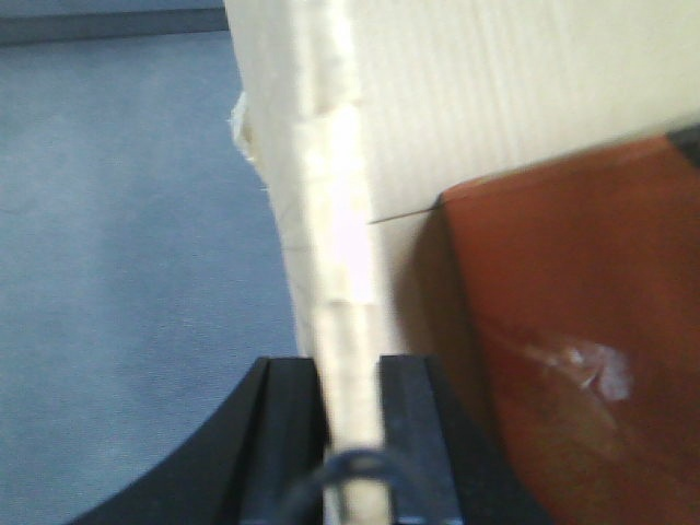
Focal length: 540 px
- Work out how far the spot at (240,264) is from the spot at (259,323). In cm, please. Round it.
- 7 centimeters.
- What's the range from the camera to the box at (459,111) (cm)? Round it.
- 26 centimeters.
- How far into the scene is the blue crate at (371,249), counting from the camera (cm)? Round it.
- I'd need a view that shows the blue crate, and this one doesn't.
